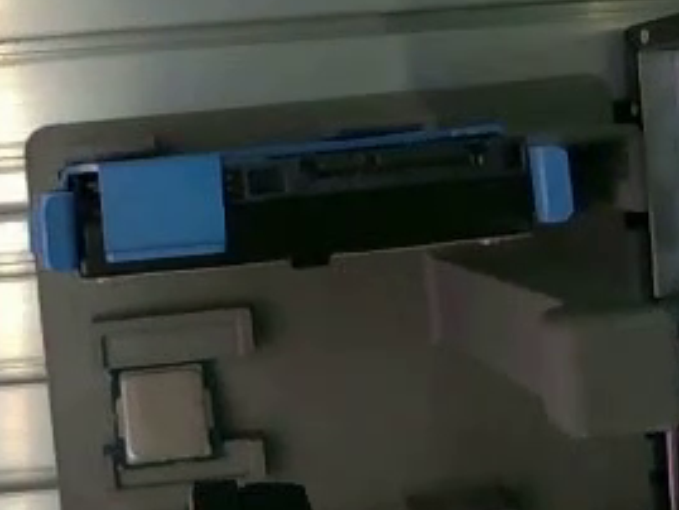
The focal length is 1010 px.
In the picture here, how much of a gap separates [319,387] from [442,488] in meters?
0.060

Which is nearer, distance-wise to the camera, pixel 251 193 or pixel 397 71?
pixel 251 193

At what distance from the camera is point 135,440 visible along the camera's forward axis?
0.357 metres

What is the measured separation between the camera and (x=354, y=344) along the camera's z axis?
0.379 meters

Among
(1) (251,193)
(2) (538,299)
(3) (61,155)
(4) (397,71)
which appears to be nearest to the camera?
(1) (251,193)

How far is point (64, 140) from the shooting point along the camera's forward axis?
353 mm

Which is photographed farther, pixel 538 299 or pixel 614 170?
pixel 614 170

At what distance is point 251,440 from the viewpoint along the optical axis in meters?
0.366

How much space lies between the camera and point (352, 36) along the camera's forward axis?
14.77 inches

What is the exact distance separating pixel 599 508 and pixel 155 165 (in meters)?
0.260

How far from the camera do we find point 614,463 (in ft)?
1.321

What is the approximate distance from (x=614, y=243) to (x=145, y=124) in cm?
18.1

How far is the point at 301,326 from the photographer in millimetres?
374

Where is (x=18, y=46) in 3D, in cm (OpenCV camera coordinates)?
(-11.9, -7.7, 35.5)

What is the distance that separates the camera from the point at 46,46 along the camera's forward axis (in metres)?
0.357

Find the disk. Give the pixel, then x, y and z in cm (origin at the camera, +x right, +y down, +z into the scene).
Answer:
(314, 210), at (-0.6, -1.0, 22.1)

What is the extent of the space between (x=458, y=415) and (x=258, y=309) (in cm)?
8.4

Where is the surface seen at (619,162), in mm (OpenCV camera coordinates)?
(93, -32, 355)
